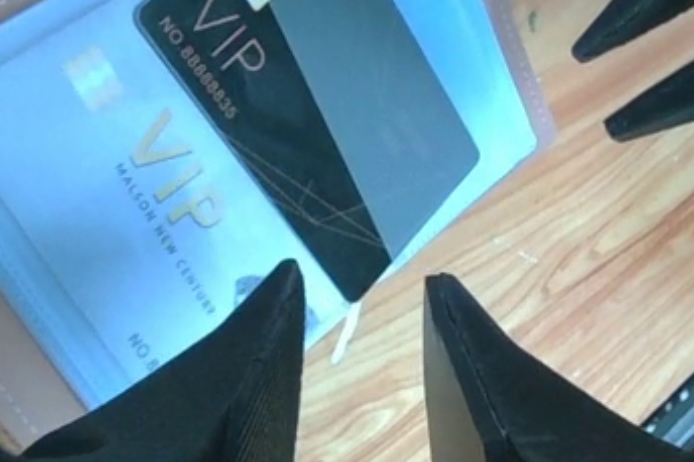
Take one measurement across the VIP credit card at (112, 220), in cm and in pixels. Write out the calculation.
True size ≈ 4.3 cm
Endpoints: (48, 268), (223, 141)
Apparent size = sqrt((223 - 48)^2 + (268 - 141)^2) = 216 px
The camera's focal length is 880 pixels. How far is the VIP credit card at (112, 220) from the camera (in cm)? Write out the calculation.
Distance = focal length * true size / apparent size = 880 * 4.3 / 216 = 17.5 cm
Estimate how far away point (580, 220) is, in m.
0.277
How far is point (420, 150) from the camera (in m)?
0.216
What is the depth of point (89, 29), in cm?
16.6
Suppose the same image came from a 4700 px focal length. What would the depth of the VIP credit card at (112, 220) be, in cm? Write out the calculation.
Distance = focal length * true size / apparent size = 4700 * 4.3 / 216 = 93.6 cm
